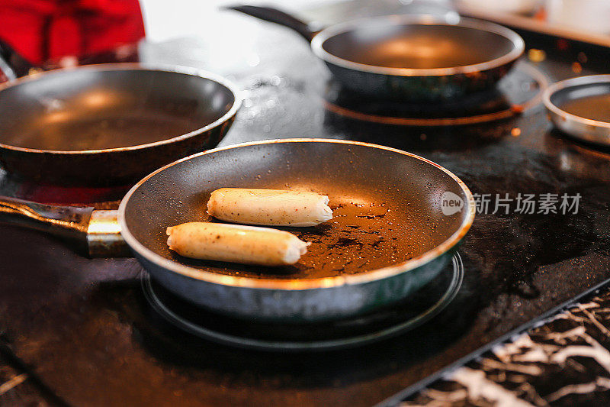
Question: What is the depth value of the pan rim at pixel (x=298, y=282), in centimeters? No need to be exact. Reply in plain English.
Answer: The depth of the pan rim at pixel (x=298, y=282) is 63 centimeters.

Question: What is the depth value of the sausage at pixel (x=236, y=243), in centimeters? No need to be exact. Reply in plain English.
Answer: The depth of the sausage at pixel (x=236, y=243) is 71 centimeters.

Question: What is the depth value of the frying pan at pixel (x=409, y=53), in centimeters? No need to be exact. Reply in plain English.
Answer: The depth of the frying pan at pixel (x=409, y=53) is 127 centimeters.

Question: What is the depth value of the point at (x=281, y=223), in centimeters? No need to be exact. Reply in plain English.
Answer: The depth of the point at (x=281, y=223) is 77 centimeters.

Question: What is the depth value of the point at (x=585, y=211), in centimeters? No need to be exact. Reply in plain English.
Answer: The depth of the point at (x=585, y=211) is 85 centimeters.

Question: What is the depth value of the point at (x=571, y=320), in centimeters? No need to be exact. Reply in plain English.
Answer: The depth of the point at (x=571, y=320) is 70 centimeters.

